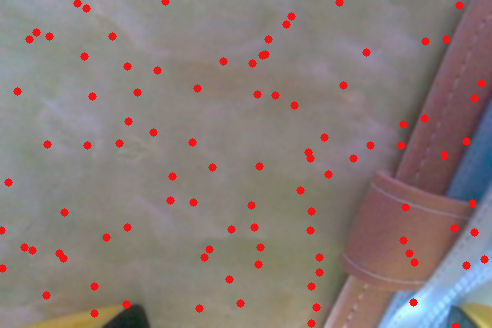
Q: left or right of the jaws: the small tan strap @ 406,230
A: Right.
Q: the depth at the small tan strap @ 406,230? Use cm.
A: About 7.9cm.
